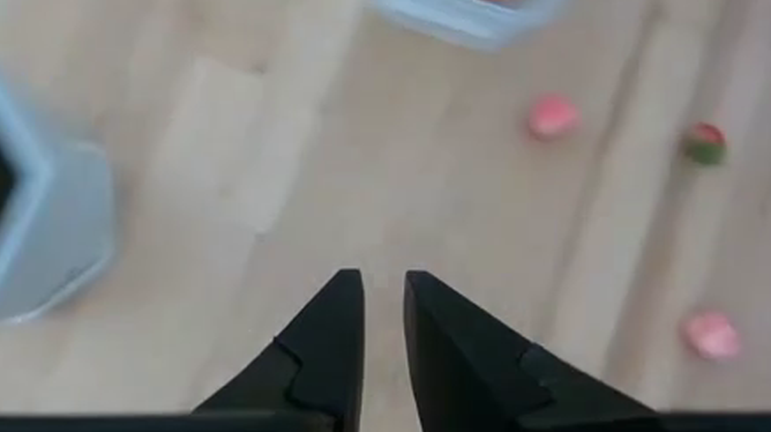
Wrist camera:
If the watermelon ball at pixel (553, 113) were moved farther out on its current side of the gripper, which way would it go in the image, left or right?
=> right
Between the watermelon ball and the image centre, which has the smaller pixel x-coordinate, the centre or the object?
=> the centre
